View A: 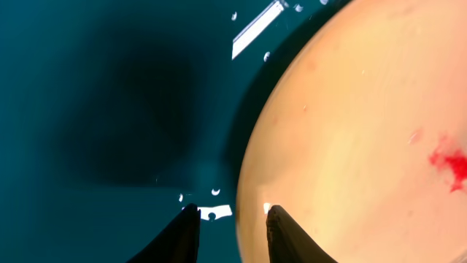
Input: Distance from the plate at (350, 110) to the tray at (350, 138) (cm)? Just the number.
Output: 1.5
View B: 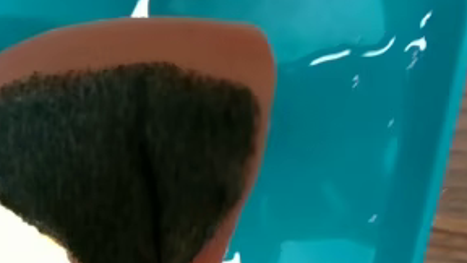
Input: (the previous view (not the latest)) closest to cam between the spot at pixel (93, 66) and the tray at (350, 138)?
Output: spot at pixel (93, 66)
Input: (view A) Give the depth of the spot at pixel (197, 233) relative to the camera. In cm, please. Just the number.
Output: 9.7
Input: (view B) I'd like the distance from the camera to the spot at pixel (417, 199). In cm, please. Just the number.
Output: 23.0
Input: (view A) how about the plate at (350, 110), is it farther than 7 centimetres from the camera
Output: Yes.
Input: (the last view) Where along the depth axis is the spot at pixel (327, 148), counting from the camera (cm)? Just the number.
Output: 23.5
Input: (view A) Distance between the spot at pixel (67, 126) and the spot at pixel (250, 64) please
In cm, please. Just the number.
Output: 7.8
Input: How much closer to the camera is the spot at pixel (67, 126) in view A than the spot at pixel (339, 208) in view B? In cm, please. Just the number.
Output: 15.0
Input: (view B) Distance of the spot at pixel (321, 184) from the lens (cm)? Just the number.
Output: 24.0
